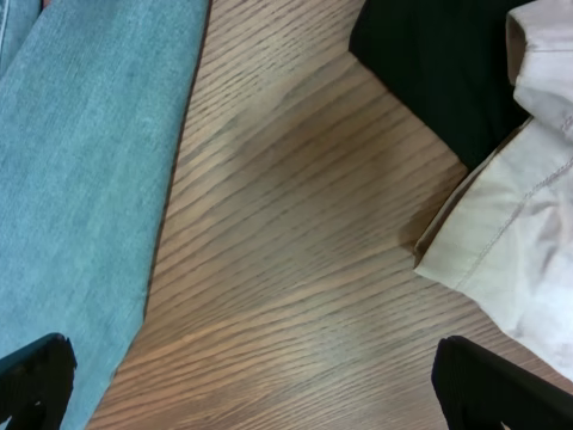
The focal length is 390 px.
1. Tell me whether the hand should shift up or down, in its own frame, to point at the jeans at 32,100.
You'd move up.
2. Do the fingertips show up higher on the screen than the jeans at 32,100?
No.
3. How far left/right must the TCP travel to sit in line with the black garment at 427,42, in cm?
From here, 9.2 cm right.
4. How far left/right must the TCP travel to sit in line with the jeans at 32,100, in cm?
From here, 14.1 cm left.
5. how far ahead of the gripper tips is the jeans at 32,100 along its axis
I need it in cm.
About 17.9 cm.
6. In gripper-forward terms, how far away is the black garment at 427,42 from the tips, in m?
Around 0.153 m to go.
